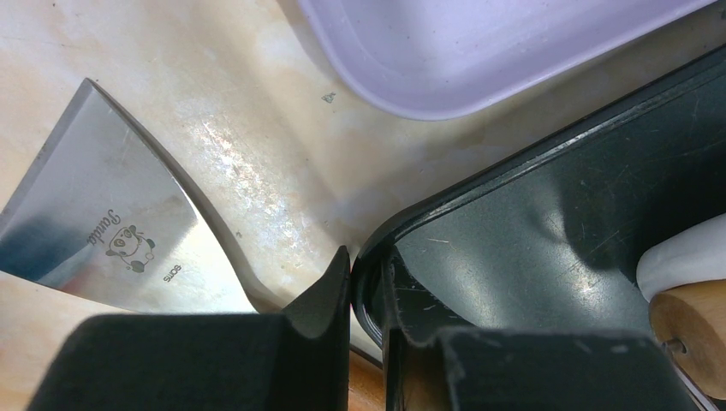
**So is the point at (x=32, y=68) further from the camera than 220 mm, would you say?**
no

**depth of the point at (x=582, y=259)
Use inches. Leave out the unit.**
6.5

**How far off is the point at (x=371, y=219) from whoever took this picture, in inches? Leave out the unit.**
5.7

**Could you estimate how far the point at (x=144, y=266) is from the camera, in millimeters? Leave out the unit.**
145

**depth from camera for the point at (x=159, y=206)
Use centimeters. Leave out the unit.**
13.3

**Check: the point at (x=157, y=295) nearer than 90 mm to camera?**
no

